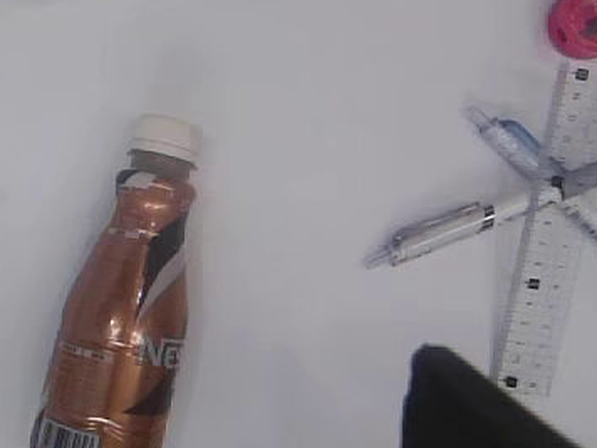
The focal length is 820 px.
Compared with the jaws, the coffee is off to the left.
Along where the gripper points, the separation between its tips and the coffee is 0.20 m.
